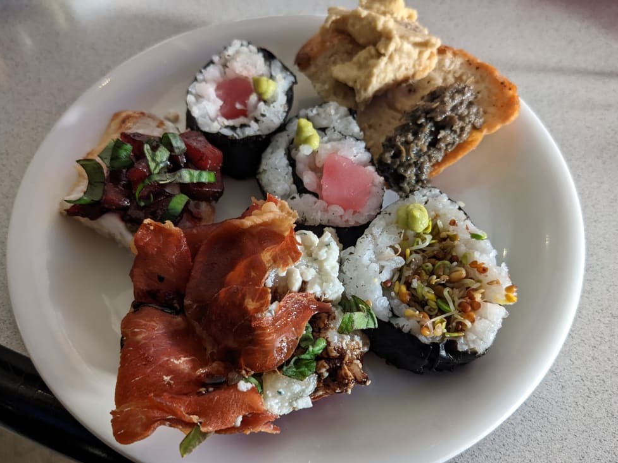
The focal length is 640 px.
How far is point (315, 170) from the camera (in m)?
0.228
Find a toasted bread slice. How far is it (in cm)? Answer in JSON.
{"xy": [410, 91], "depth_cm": 23.3}
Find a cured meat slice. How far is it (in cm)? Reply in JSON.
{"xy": [244, 290], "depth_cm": 17.8}
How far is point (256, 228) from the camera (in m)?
0.189
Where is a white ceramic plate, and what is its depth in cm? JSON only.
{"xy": [340, 425], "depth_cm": 19.6}
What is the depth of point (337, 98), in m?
0.239
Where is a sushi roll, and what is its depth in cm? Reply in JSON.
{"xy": [428, 283], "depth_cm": 20.0}
